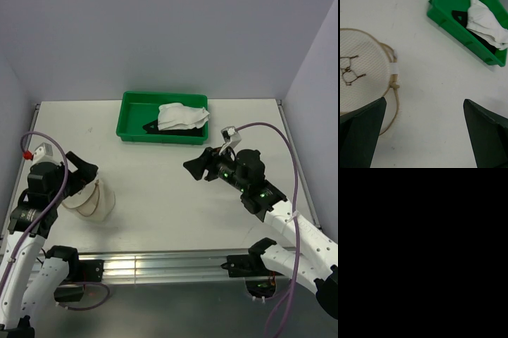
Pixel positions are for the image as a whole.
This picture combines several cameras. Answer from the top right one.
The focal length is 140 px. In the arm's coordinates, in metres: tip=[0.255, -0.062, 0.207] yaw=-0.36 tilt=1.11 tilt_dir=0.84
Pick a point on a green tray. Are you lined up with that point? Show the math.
Green tray: at (451, 26)
Spot straight below the gripper: (375, 99)
Offset right in the picture ≈ 0.196 m
Offset up in the picture ≈ 0.221 m
Picture right, in the arm's axes = (cos(yaw), sin(yaw)) = (cos(-0.36), sin(-0.36)) = (0.936, -0.352)
Picture up, in the arm's axes = (-sin(yaw), cos(yaw)) = (0.352, 0.936)
Move = offset right × picture right + offset up × picture up = 0.196 × (0.936, -0.352) + 0.221 × (0.352, 0.936) = (0.261, 0.138) m
New position = tip + move = (0.255, -0.062) + (0.261, 0.138) = (0.516, 0.076) m
Length of the move = √(0.261² + 0.138²) = 0.295 m
Lined up (within 0.02 m)? 0.295 ≥ 0.02, so no
